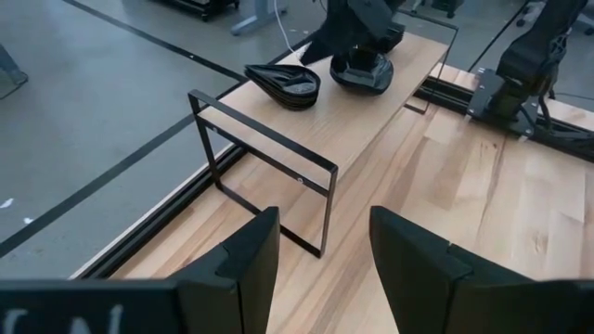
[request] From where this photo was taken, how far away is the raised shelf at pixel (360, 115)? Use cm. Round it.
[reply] 39 cm
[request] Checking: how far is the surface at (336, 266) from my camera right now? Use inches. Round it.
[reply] 16 in
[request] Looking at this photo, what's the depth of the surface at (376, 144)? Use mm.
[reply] 566 mm
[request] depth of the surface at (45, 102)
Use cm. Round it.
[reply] 186 cm
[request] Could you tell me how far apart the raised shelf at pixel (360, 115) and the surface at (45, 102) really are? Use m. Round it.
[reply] 2.25 m
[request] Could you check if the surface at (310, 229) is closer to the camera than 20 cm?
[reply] No
